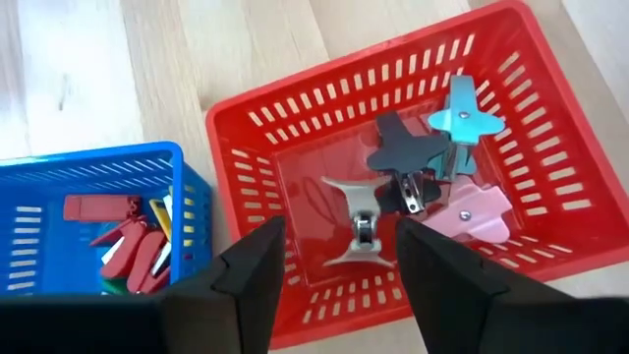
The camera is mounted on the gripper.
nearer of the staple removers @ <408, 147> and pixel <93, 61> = staple removers @ <408, 147>
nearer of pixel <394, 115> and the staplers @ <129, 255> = pixel <394, 115>
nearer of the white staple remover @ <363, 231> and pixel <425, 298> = pixel <425, 298>
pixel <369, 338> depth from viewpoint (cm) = 17.4
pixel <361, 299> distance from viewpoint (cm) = 14.4
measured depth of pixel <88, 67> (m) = 0.244
